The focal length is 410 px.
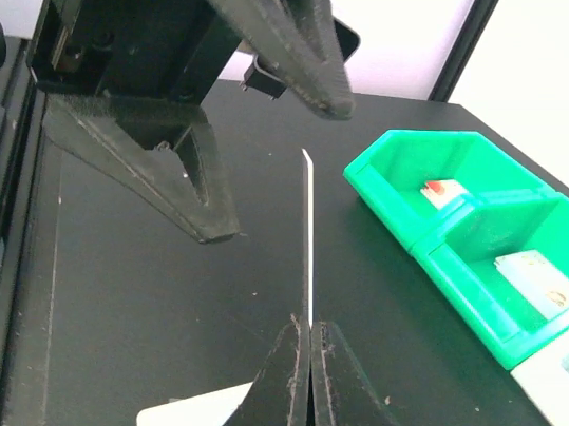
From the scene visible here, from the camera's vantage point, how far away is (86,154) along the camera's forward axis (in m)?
0.151

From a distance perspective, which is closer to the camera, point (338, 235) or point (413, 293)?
point (413, 293)

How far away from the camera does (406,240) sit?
368mm

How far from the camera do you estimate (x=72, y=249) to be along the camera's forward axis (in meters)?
0.310

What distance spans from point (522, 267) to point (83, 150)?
40.6 cm

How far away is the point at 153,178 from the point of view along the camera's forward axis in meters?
0.147

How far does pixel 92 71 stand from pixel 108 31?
0.027 m

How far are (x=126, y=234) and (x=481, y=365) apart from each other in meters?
0.299

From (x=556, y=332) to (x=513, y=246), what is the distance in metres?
0.166

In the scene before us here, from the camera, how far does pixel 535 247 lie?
1.415ft

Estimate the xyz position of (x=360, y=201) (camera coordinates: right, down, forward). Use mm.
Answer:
(84, -12, 454)

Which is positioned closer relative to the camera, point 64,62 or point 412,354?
point 64,62

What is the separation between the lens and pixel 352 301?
338 millimetres

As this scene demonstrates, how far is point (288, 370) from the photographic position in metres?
0.072

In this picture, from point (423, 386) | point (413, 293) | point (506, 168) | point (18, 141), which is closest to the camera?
point (423, 386)

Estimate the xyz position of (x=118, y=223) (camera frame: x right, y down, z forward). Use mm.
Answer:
(-136, 8, 343)

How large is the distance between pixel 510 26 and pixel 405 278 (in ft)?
1.990

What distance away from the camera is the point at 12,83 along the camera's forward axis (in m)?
0.463

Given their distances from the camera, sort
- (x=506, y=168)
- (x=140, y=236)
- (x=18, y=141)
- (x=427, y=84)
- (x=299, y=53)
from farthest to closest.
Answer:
(x=427, y=84)
(x=506, y=168)
(x=18, y=141)
(x=140, y=236)
(x=299, y=53)

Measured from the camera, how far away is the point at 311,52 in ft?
0.369

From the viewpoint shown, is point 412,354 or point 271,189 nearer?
point 412,354

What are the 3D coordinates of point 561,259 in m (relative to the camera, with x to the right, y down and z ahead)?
(0.282, 0.048, 0.409)

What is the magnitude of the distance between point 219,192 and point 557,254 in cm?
39.7
